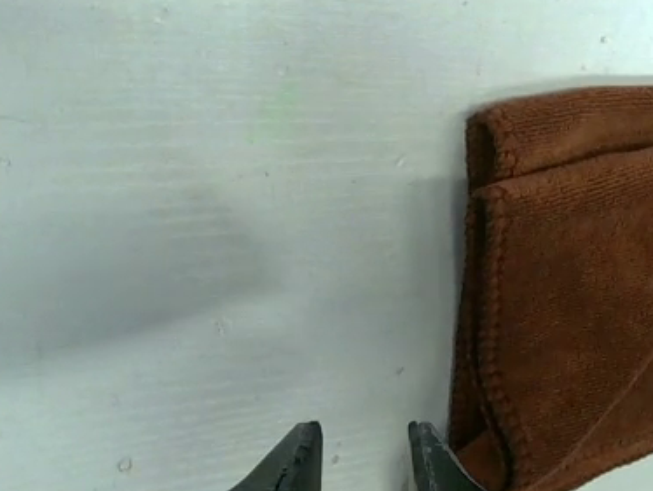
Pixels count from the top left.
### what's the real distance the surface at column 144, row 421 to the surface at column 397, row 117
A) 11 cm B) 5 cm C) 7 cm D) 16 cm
A) 11 cm

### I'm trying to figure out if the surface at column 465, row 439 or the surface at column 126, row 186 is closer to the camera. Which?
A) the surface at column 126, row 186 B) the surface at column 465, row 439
A) the surface at column 126, row 186

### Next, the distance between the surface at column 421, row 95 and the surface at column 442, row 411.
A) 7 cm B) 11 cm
B) 11 cm

